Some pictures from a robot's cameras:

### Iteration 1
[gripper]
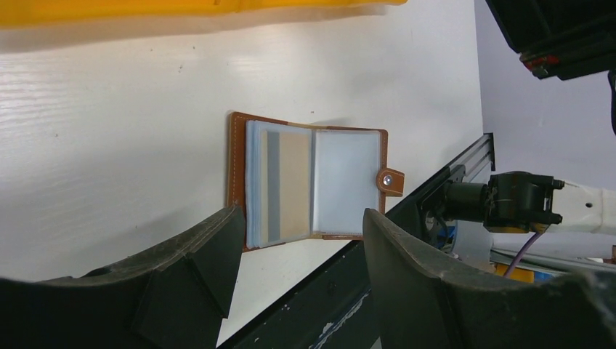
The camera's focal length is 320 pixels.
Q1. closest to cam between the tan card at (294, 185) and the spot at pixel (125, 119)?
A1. The spot at pixel (125, 119) is the nearer one.

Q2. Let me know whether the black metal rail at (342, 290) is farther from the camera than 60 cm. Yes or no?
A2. No.

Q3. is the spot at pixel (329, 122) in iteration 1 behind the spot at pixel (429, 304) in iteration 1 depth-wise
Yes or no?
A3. Yes.


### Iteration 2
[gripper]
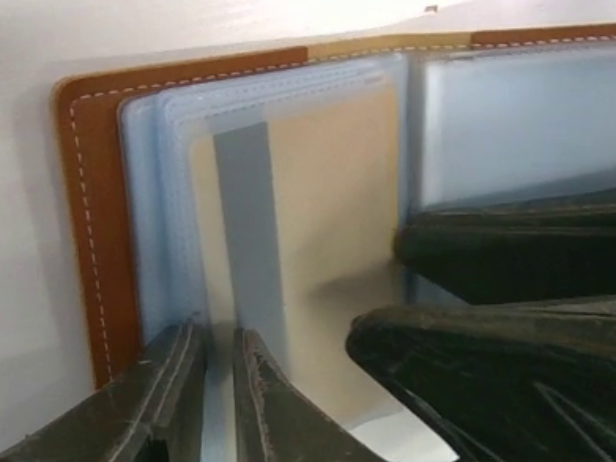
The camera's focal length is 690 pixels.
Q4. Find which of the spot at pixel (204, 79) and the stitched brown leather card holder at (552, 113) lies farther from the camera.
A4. The more distant is the stitched brown leather card holder at (552, 113).


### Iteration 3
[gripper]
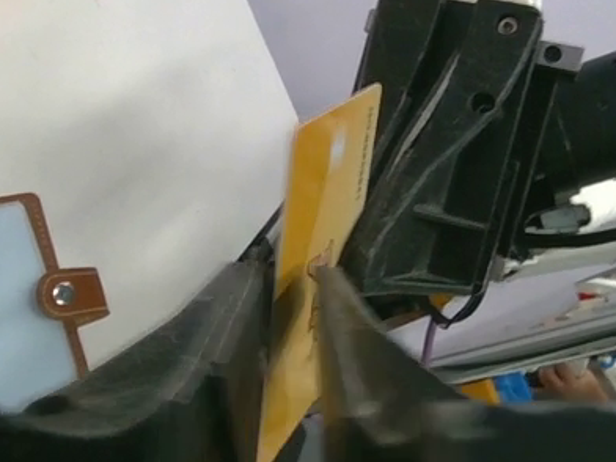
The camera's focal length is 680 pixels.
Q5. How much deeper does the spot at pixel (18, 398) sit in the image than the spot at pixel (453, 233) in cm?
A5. My estimate is 5 cm.


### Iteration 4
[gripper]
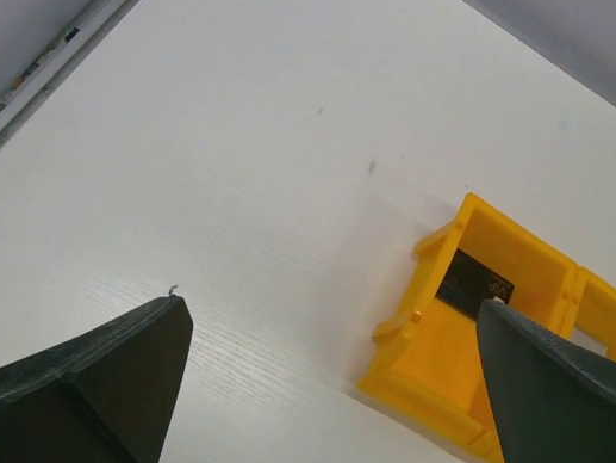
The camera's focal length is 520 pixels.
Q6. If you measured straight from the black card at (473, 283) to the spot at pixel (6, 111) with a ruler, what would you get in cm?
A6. approx 43 cm

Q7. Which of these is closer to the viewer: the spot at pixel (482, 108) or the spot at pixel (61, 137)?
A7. The spot at pixel (61, 137) is nearer the lens.

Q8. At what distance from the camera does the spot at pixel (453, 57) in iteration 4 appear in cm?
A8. It's roughly 58 cm from the lens.

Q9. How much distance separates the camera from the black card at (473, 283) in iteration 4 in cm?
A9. Somewhere near 47 cm.

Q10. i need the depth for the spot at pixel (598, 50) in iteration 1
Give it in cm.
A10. 16 cm or so.

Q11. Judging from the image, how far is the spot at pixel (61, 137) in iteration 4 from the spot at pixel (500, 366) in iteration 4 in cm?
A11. About 41 cm, straight-line.

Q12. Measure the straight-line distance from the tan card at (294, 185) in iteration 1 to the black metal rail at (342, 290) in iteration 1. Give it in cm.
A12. Somewhere around 14 cm.

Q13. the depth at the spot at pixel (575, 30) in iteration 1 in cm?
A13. It's roughly 17 cm from the lens.

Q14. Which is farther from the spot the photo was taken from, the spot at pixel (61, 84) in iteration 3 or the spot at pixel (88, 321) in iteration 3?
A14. The farther one is the spot at pixel (61, 84) in iteration 3.

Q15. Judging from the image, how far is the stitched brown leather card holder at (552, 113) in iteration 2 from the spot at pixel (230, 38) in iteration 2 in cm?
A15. Approximately 9 cm.

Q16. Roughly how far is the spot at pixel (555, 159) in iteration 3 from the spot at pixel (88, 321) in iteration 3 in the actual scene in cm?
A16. The distance is about 23 cm.

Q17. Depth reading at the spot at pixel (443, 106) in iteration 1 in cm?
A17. Estimated at 52 cm.

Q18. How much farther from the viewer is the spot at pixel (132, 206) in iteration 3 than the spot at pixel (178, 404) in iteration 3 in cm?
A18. 34 cm behind.

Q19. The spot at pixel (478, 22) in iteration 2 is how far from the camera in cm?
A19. Somewhere near 18 cm.

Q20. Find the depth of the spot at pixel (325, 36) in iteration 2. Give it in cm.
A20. It's 16 cm away.

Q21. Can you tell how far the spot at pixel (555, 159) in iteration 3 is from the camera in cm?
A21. 31 cm from the camera.

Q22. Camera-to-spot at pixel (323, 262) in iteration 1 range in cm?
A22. Depth: 32 cm.

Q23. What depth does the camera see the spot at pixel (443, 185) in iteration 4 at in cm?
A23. 51 cm.

